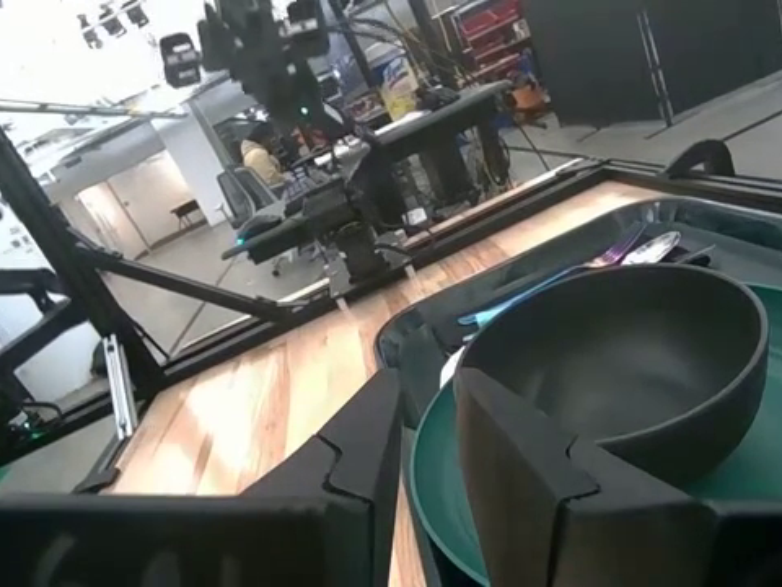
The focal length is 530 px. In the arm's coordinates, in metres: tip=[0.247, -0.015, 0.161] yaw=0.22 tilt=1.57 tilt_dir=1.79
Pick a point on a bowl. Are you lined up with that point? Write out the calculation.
Bowl: at (619, 359)
Where the gripper would land if it went straight down: below the image
Gap right in the image ~ 0.093 m
Gap up in the image ~ 0.195 m
Image right, in the arm's axes = (cos(yaw), sin(yaw)) = (cos(0.22), sin(0.22)) = (0.976, 0.218)
Image up, in the arm's axes = (-sin(yaw), cos(yaw)) = (-0.218, 0.976)
Move = gap right * image right + gap up * image up = 0.093 * (0.976, 0.218) + 0.195 * (-0.218, 0.976) = (0.048, 0.211) m
Target = tip + move = (0.247, -0.015) + (0.048, 0.211) = (0.295, 0.196) m
Distance to move = sqrt(0.048**2 + 0.211**2) = 0.216 m
Lined up (within 0.02 m)? 0.216 >= 0.02, so no
